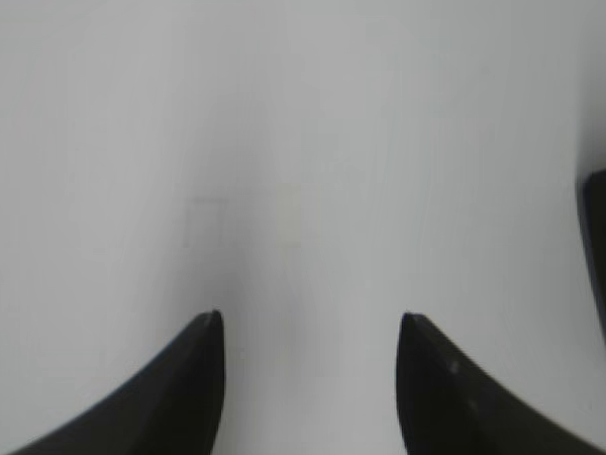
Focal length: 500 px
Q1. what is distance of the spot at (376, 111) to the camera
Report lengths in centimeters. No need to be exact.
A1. Depth: 37 centimeters.

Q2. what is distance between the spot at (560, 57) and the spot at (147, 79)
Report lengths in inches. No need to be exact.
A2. 12 inches or so.

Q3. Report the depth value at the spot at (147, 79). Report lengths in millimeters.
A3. 369 millimeters.

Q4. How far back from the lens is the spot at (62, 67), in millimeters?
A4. Roughly 368 millimeters from the viewpoint.

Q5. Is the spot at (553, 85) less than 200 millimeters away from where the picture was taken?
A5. no

